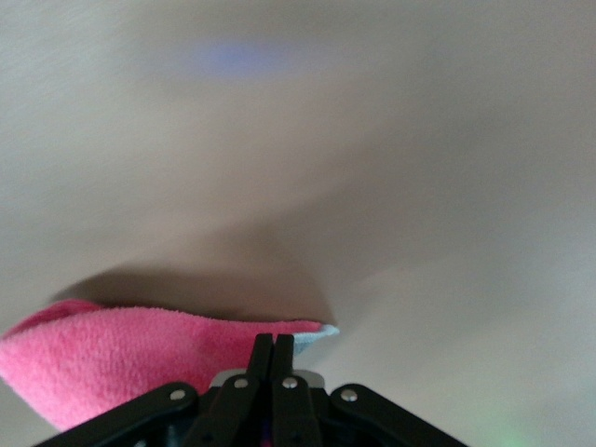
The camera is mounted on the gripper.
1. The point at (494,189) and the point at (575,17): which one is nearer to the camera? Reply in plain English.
Between the point at (494,189) and the point at (575,17), the one that comes first in depth is the point at (575,17).
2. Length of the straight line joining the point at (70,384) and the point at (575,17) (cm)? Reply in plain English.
The real-world distance between the point at (70,384) and the point at (575,17) is approximately 25.2 centimeters.
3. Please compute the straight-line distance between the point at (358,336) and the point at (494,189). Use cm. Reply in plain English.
A string stretched from the point at (358,336) to the point at (494,189) would measure 11.3 centimeters.
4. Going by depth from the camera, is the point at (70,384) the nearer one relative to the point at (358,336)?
Yes
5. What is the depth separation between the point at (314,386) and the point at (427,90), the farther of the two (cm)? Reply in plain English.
Taking the point at (314,386) as the reference, the point at (427,90) is farther away by 3.1 centimeters.
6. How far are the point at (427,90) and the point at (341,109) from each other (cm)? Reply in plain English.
Measured point to point, the point at (427,90) and the point at (341,109) are 3.9 centimeters apart.
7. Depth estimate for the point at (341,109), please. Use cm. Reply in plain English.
The z-distance from the camera to the point at (341,109) is 15.1 centimeters.
